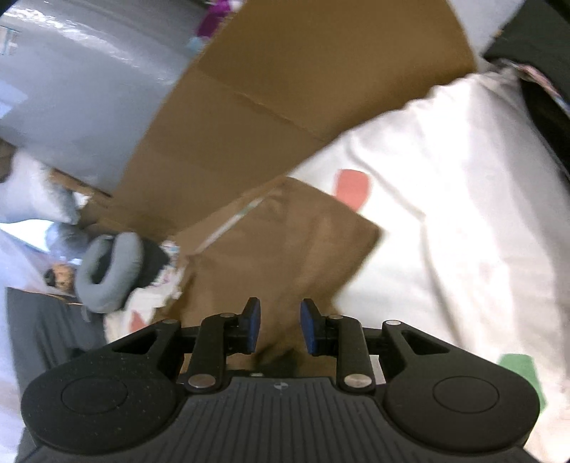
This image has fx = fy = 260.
In this photo, of the surface at column 495, row 142 and the surface at column 94, row 131, the one closer to the camera is the surface at column 495, row 142.
Of the surface at column 483, row 231 and the surface at column 82, row 94, nearest the camera position is the surface at column 483, row 231.
Comparing the surface at column 109, row 235 with the surface at column 290, row 231, the nearer to the camera is the surface at column 290, row 231.
